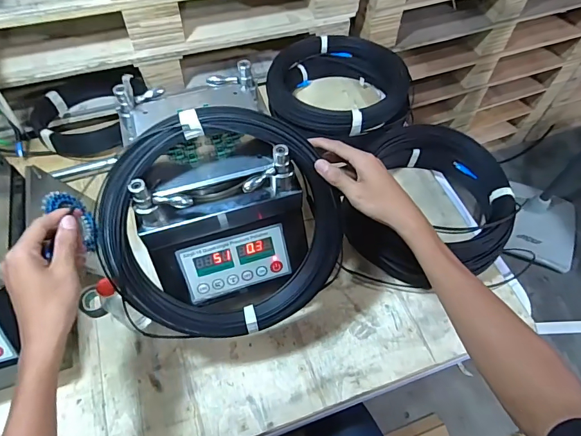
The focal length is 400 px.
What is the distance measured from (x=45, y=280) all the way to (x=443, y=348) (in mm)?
576

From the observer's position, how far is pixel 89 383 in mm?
613

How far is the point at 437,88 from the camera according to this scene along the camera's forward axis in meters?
1.374

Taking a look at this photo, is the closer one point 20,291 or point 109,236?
point 20,291

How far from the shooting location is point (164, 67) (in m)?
0.971

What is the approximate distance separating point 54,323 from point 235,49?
913 millimetres

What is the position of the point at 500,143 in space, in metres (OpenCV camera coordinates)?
(0.962, -0.338, 1.815)

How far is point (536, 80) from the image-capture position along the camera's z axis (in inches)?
60.17

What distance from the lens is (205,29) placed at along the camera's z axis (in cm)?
96.7

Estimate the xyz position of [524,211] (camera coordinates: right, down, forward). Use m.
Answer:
(0.925, -0.023, 1.555)

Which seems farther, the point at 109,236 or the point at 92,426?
the point at 92,426

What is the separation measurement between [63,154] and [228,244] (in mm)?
532

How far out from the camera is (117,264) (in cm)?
49.0

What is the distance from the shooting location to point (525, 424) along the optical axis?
0.404 meters

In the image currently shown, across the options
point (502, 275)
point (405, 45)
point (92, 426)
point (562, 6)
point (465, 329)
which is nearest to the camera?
point (465, 329)

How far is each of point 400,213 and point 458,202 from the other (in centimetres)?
42.2

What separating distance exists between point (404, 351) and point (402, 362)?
0.058ft

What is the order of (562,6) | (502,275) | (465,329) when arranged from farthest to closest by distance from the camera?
(562,6)
(502,275)
(465,329)

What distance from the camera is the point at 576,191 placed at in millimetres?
1569

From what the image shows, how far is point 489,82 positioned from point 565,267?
2.478 ft

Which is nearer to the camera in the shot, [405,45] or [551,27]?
[405,45]

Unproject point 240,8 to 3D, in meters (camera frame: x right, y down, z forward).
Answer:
(-0.126, -0.532, 1.036)

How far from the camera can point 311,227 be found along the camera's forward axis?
1.917 ft
